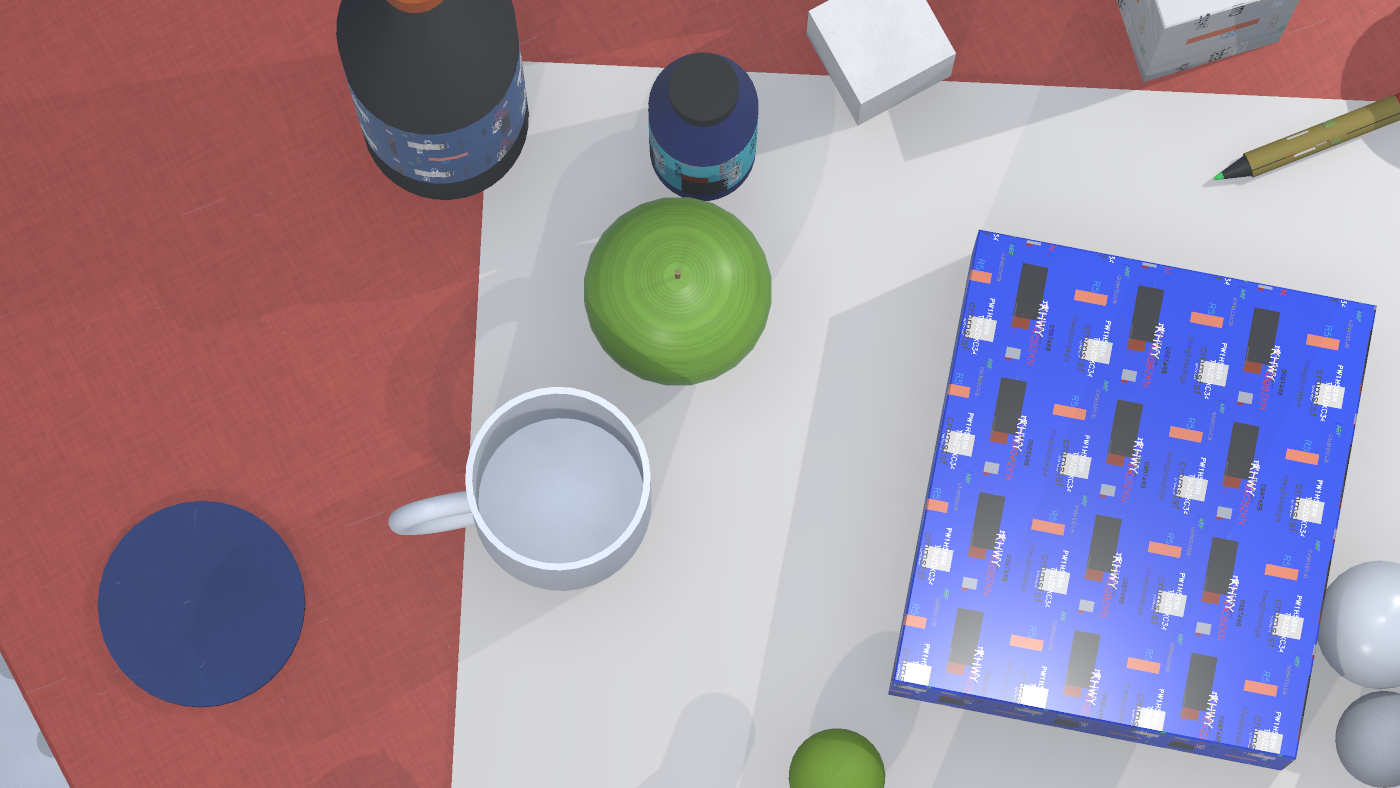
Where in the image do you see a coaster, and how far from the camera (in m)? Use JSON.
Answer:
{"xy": [201, 604], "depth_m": 2.471}

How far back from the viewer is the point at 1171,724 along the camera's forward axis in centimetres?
240.4

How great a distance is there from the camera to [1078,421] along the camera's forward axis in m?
2.424

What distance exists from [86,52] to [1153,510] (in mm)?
529

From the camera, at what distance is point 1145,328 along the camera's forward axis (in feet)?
7.972

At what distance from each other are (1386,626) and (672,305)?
34.3 centimetres

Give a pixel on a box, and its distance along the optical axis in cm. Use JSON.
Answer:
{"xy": [1133, 501], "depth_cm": 241.8}

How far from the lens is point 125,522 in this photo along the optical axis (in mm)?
2481

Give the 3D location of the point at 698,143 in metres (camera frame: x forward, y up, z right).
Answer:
(2.395, 0.109, -0.001)

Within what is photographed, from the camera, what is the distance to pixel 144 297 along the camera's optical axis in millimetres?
2496

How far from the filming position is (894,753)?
2463mm

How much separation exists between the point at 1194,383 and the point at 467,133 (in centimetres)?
34.0

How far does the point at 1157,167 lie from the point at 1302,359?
0.129 m

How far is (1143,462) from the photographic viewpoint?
2421mm

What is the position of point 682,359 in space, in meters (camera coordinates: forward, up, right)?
(2.427, 0.015, -0.008)

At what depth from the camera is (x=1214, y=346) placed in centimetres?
242.9
